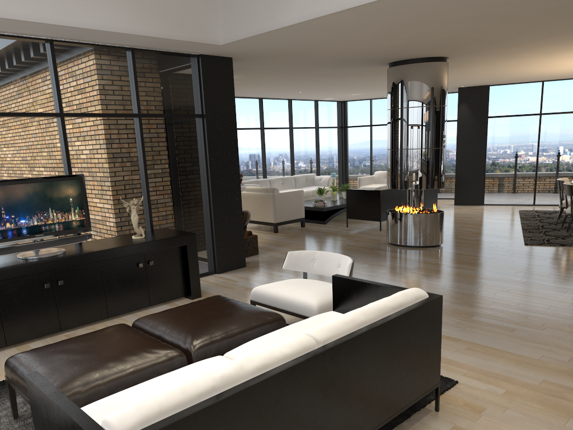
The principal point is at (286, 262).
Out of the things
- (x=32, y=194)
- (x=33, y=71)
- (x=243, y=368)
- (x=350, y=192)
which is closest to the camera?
(x=243, y=368)

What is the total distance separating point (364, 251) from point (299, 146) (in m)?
6.18

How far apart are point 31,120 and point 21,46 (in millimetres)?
681

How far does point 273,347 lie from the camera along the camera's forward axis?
213 cm

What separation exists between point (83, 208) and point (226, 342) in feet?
8.14

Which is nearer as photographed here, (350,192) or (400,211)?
(400,211)

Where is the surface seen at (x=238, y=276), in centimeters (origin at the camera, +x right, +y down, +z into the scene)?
(-63, 18, 642)

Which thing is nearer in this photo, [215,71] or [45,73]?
[45,73]

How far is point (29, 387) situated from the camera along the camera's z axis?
6.77 feet

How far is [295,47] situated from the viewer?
19.0ft

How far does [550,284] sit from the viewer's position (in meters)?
5.47

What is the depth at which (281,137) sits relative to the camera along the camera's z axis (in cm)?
1249

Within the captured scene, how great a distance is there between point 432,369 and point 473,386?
0.61m

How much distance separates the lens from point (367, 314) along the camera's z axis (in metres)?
2.50

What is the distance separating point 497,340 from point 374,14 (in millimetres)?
3042

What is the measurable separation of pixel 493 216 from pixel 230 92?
6.45m

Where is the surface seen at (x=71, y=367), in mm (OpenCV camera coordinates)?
(-1204, 590, 2773)

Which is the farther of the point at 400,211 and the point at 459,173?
the point at 459,173

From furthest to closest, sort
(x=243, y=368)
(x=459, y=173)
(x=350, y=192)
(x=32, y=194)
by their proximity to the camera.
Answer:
1. (x=459, y=173)
2. (x=350, y=192)
3. (x=32, y=194)
4. (x=243, y=368)

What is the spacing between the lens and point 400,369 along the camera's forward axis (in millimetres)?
2657

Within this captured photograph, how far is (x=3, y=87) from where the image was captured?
15.2 ft

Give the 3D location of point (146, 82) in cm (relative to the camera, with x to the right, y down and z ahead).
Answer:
(-159, -204, 561)

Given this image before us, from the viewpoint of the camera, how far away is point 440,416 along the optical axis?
2.99 m
